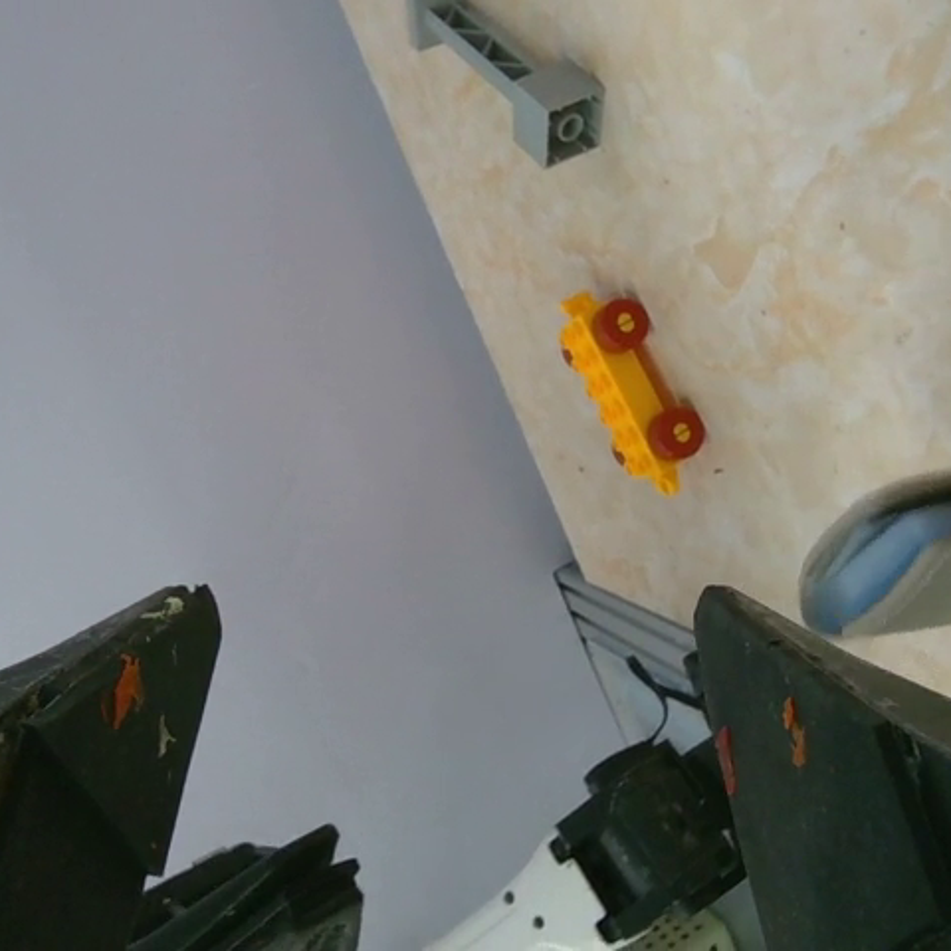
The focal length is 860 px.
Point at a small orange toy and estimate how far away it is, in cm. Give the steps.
Location: (652, 424)
Opposite edges: (583, 291), (677, 476)
Size in pixels = sqrt((677 - 583)^2 + (476 - 291)^2) = 208 px
Real size: about 11.2 cm
Distance = focal length * real size / size in pixels = 860 * 11.2 / 208 = 46.3 cm
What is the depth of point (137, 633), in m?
0.12
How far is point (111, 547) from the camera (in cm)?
65.1
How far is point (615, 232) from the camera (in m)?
0.44
